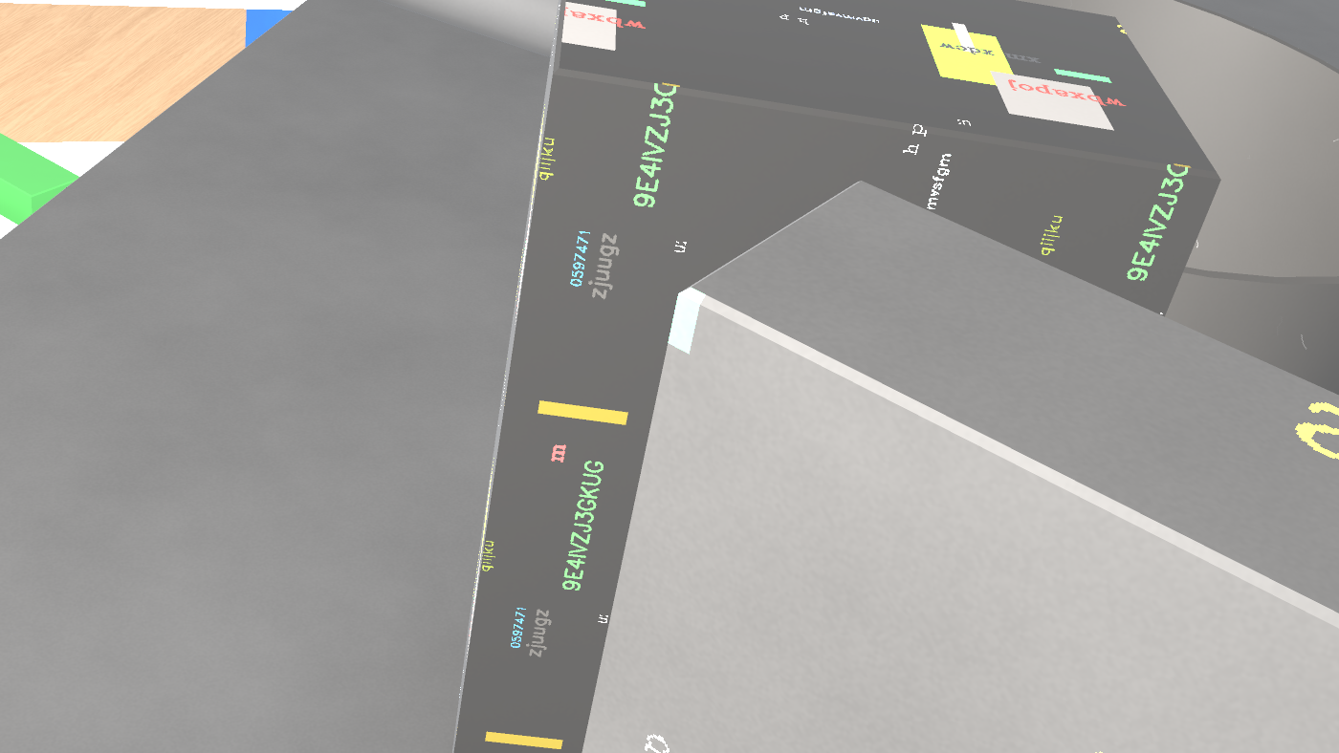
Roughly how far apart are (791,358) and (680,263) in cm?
10.2

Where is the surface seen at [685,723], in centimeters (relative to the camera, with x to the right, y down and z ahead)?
(0.2, 3.9, 18.1)

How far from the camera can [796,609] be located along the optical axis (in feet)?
0.541

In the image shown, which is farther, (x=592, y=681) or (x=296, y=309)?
(x=296, y=309)

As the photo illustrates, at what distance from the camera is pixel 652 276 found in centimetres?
25.4

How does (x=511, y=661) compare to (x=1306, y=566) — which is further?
(x=511, y=661)

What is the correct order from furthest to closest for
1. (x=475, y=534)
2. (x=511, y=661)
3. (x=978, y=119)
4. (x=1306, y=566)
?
(x=475, y=534), (x=511, y=661), (x=978, y=119), (x=1306, y=566)

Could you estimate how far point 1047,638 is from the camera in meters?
0.149

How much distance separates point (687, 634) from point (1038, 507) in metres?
0.047

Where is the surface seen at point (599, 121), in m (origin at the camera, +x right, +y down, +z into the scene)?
(-0.010, -0.038, 0.239)

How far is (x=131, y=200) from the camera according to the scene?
51.9 cm

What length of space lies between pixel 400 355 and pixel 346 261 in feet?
0.178

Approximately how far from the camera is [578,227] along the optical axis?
9.80 inches

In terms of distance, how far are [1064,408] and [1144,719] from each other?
29 mm

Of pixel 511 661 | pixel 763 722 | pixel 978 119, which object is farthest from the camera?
pixel 511 661

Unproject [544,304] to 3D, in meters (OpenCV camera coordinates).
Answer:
(-0.020, -0.012, 0.257)

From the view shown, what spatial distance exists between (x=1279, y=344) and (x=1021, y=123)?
147 mm

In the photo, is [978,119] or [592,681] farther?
[592,681]

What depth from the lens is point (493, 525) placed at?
28.2 cm

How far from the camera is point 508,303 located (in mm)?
507

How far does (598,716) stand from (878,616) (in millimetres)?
45

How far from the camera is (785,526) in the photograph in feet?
0.530

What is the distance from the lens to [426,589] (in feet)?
1.289
